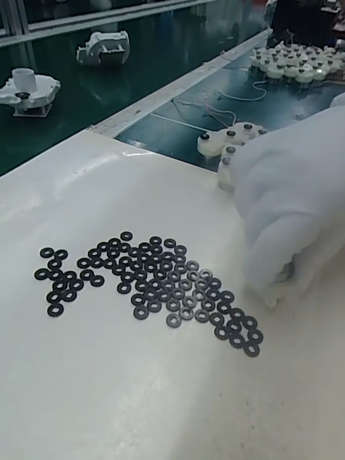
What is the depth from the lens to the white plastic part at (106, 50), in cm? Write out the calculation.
Edges: (76, 50), (130, 48)
Actual size across the view ≈ 10.3 cm
Size in pixels = sqrt((130 - 76)^2 + (50 - 48)^2) = 54 px
Focal length ≈ 310 px
Depth = focal length * actual size / size in pixels = 310 * 10.3 / 54 = 59.1 cm
